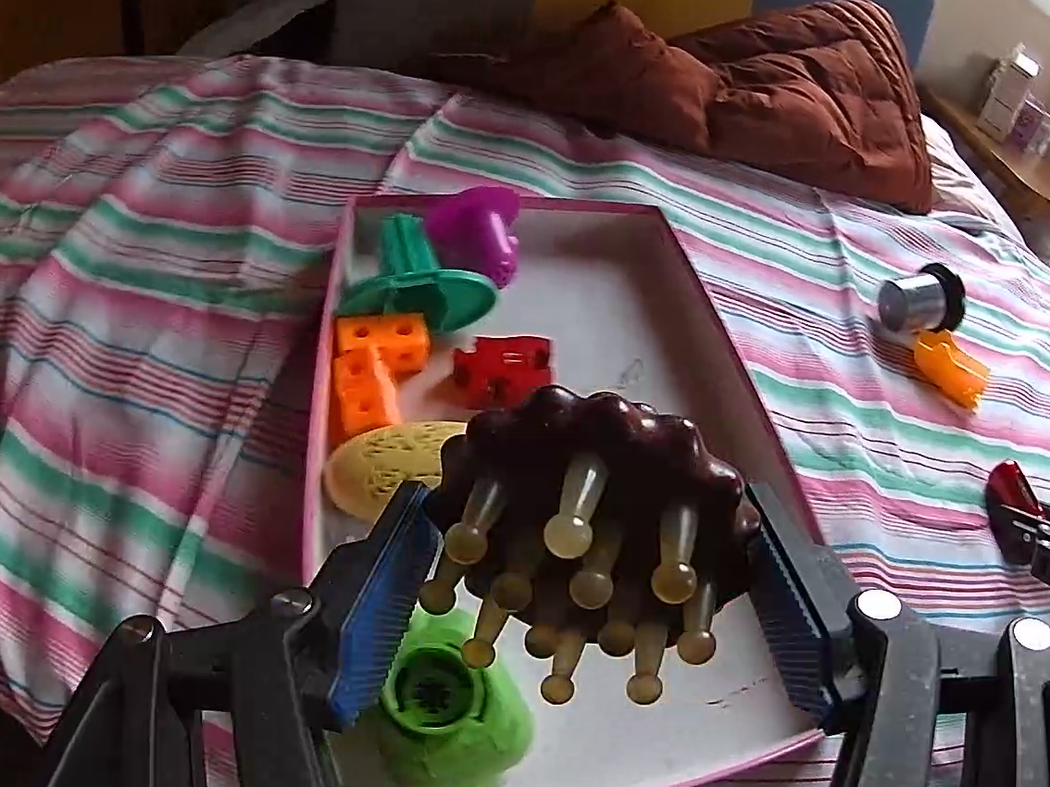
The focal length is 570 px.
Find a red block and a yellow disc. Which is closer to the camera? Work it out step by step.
Red block: at (501, 368), depth: about 24.7 cm
Yellow disc: at (388, 464), depth: about 19.1 cm
Comparison: 19.1 < 24.7
Closer to the camera: yellow disc
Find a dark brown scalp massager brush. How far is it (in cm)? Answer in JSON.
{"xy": [596, 478], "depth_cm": 8.8}
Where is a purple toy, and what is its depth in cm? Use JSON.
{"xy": [478, 232], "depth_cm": 28.6}
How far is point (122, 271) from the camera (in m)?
0.26
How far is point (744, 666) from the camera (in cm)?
18.9
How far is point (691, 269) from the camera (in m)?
0.31
